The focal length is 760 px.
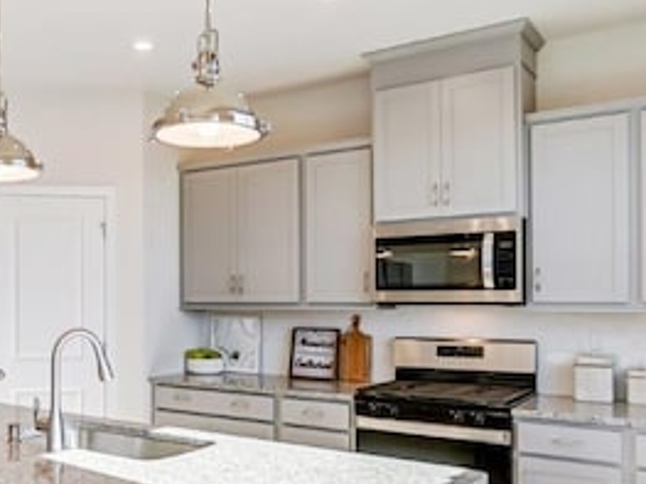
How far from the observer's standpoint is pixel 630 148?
3.72 meters

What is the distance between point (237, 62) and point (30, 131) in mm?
1337

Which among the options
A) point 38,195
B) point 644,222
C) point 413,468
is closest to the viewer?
point 413,468

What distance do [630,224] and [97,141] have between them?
9.57 ft

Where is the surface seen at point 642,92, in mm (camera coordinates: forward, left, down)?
(3989, -1457, -690)

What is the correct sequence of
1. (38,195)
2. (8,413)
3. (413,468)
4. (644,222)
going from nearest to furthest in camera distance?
(413,468) → (8,413) → (644,222) → (38,195)

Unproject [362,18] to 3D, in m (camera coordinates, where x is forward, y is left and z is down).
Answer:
(3.71, -0.15, -1.03)

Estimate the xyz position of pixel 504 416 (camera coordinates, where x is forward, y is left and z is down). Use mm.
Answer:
(3546, -785, 790)

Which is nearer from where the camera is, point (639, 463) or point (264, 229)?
point (639, 463)

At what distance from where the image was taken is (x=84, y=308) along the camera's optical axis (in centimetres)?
441

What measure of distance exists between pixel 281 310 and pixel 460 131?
4.79 ft

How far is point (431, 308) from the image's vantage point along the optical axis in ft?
14.4

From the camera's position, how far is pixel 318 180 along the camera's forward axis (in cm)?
444

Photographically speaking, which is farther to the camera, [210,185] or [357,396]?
[210,185]

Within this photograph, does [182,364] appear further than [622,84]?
Yes

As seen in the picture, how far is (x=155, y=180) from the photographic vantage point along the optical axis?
469 cm

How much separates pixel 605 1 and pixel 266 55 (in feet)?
5.19

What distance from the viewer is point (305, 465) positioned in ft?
7.08

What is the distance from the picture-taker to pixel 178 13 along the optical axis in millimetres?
3481

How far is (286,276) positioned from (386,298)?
66cm

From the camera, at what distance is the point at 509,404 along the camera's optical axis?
11.9 feet

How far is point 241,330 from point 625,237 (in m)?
2.27

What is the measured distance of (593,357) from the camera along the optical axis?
391 cm
